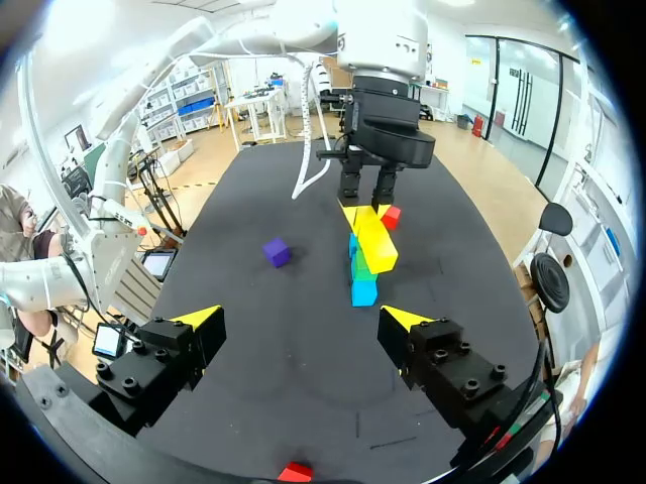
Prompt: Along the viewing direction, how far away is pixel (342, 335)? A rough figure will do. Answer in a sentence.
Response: The camera is 257mm from pixel (342, 335).

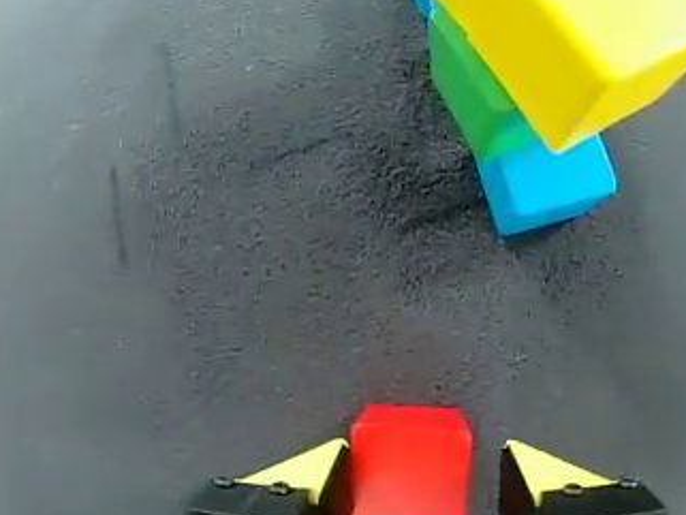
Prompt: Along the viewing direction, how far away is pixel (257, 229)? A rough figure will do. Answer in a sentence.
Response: The camera is 151mm from pixel (257, 229).

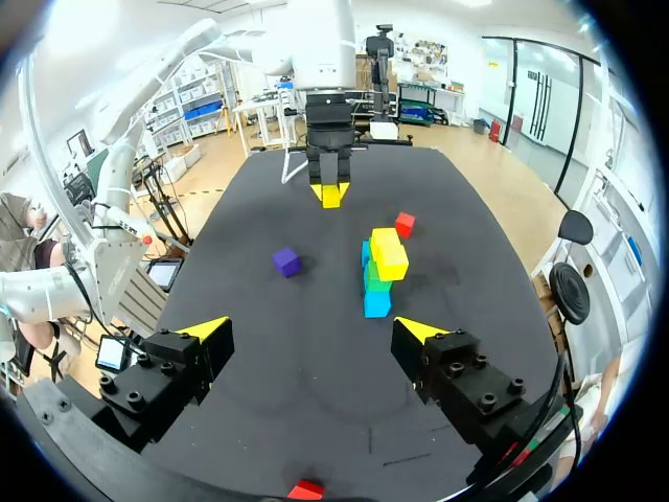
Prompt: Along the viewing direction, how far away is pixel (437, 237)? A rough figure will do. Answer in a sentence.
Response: The camera is 376mm from pixel (437, 237).

